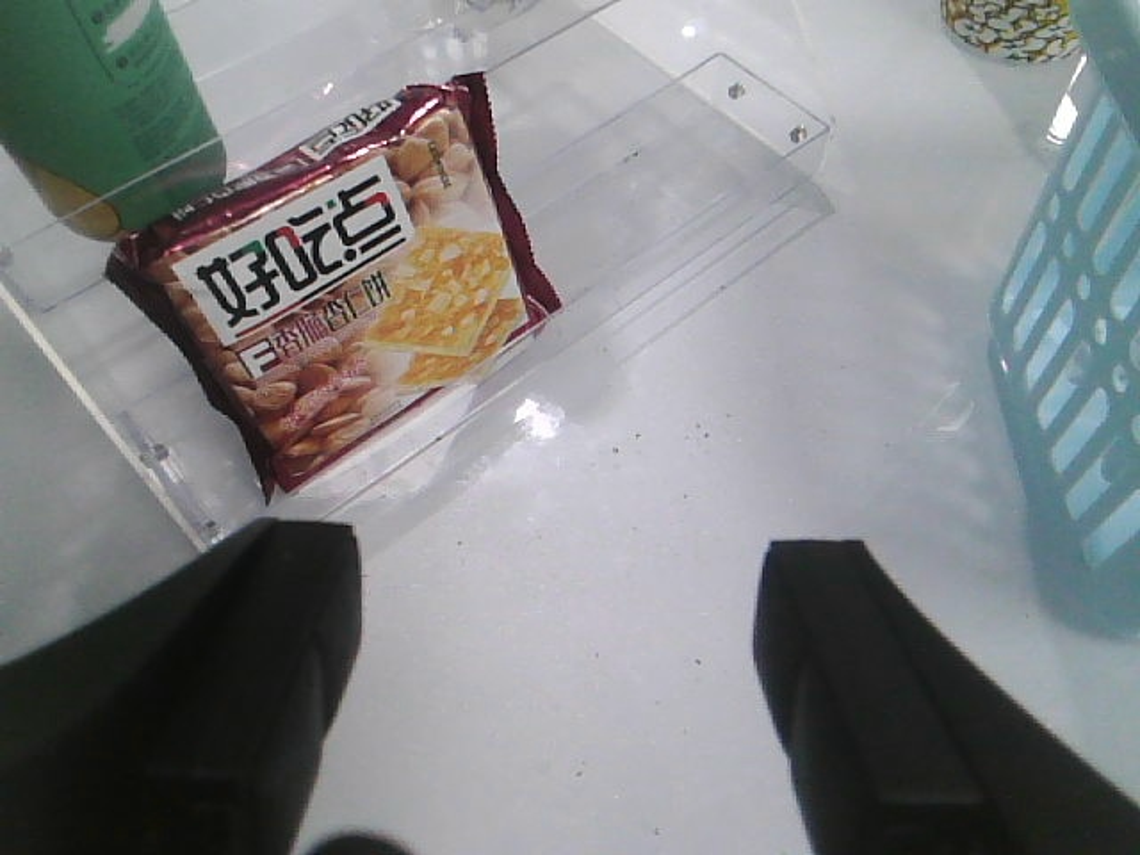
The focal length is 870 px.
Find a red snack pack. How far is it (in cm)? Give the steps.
Pixel: (353, 276)
Edge pixels: (197, 370), (508, 199)
Size in pixels = sqrt((508 - 197)^2 + (370 - 199)^2) = 355 px
True size ≈ 13.5 cm
Depth = focal length * true size / size in pixels = 870 * 13.5 / 355 = 33.1 cm
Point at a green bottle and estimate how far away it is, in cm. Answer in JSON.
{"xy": [100, 102], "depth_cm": 26.9}
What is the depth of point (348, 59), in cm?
51.8
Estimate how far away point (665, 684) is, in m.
0.328
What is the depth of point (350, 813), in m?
0.309
